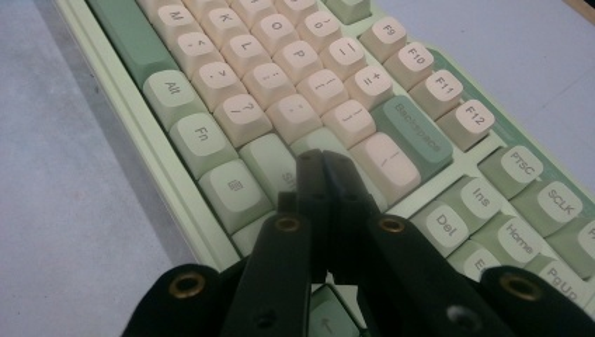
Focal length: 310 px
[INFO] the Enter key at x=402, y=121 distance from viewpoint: 0.13 meters
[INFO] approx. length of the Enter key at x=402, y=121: 0.03 meters
